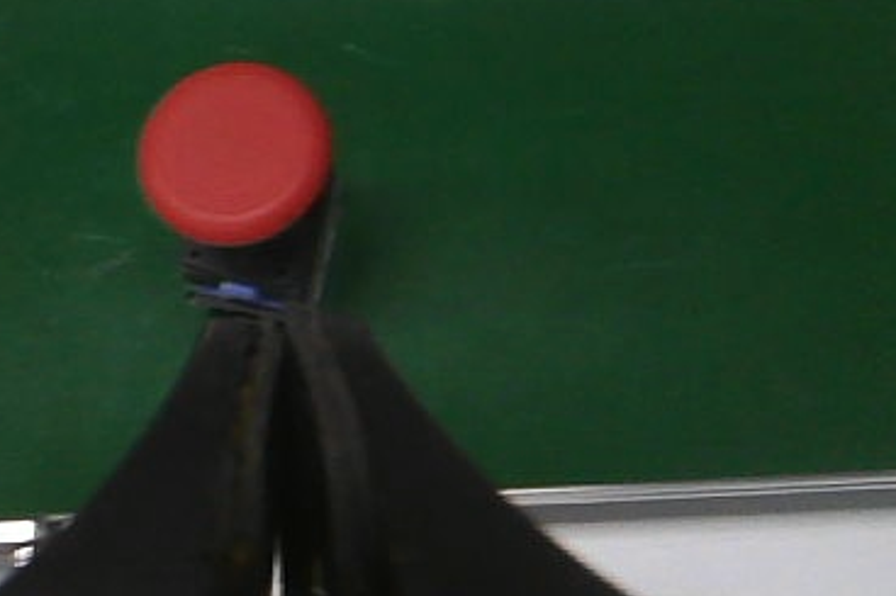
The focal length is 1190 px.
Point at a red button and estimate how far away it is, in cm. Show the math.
Pixel: (237, 139)
Edge pixels: (166, 221), (302, 86)
Size in the image = sqrt((302 - 166)^2 + (221 - 86)^2) = 192 px
Actual size ≈ 3.9 cm
Distance from the camera = focal length * actual size / size in the image = 1190 * 3.9 / 192 = 24.2 cm
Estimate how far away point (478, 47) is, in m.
0.315
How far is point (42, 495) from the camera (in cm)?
28.4
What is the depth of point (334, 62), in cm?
31.8
